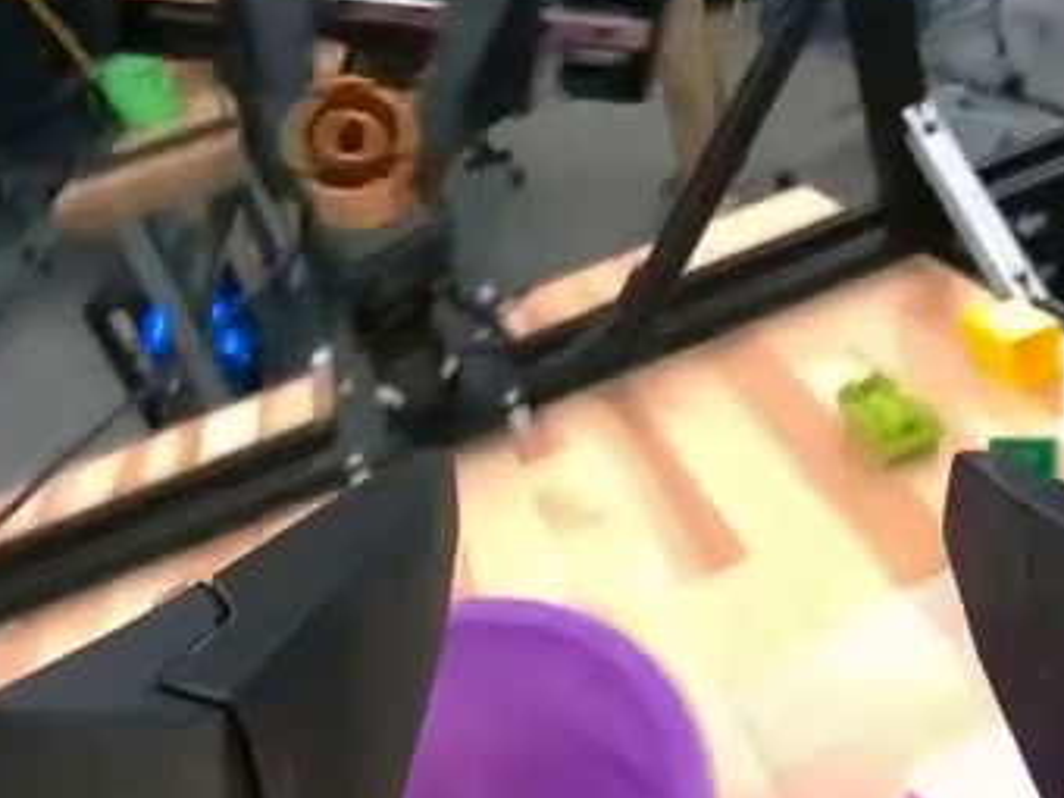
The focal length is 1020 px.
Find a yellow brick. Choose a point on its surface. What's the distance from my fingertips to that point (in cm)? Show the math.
Where the fingertips would meet: pixel (713, 503), depth ≈ 11.0 cm
Yellow brick: pixel (1012, 336), depth ≈ 55.0 cm
Forward = object depth − fingertip depth = 55.0 − 11.0 = 44.0 cm
Right of the fingertips ≈ 20.3 cm
Down from the fingertips ≈ -1.3 cm
Straight-line distance = √(forward² + right² + down²) = √(44.0² + 20.3² + (-1.3)²) = 48.5 cm
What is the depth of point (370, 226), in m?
0.282
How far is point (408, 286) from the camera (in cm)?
63.9
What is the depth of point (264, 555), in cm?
7.8
